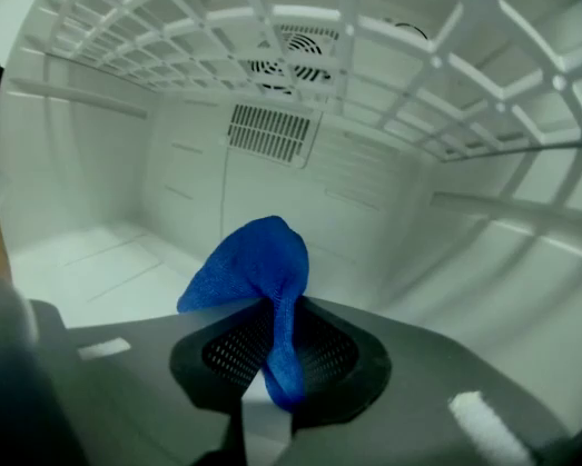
[request] Give me the range from the camera to the spot at pixel column 297, row 253. I need it in cm.
[reply] The depth is 11.1 cm.
[request] What's the depth to the spot at pixel column 156, row 85? I need it in cm.
[reply] Roughly 12.1 cm.
[request] From the camera's point of view, is the spot at pixel column 427, row 125 or the spot at pixel column 427, row 204 farther away?
[reply] The spot at pixel column 427, row 204.
[request] From the camera, how far is the spot at pixel column 430, row 280? I need it in cm.
[reply] I'd say 10.2 cm.
[request] Find the distance between the spot at pixel column 435, row 187 and the camera. I need it in cm.
[reply] Roughly 11.8 cm.
